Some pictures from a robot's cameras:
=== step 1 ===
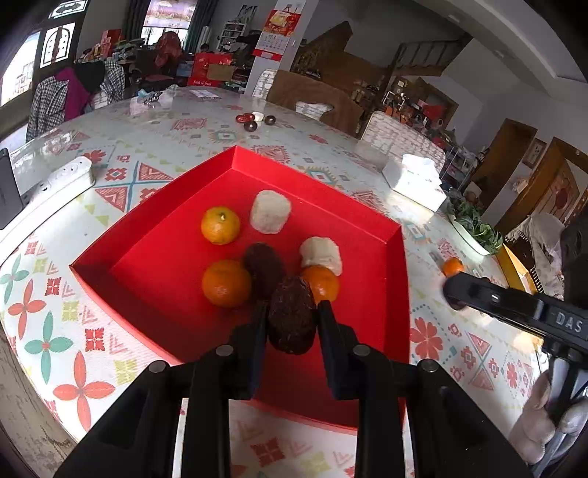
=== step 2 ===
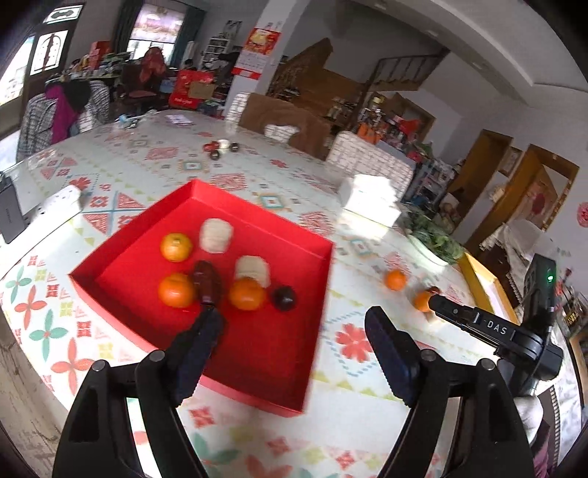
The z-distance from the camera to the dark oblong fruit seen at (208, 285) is 200 mm.
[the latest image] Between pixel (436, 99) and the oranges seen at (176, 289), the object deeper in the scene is pixel (436, 99).
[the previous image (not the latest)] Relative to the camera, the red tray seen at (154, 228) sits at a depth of 175 mm.
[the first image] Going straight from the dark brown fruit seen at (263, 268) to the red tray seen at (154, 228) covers 110 mm.
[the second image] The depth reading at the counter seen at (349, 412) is 177 mm.
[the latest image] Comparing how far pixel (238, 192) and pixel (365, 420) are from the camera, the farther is pixel (238, 192).
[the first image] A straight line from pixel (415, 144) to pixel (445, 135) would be 2195 mm long.
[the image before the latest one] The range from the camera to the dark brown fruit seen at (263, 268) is 156 mm.
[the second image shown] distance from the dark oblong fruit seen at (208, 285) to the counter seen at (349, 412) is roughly 189 mm
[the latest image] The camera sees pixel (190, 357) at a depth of 82 mm.
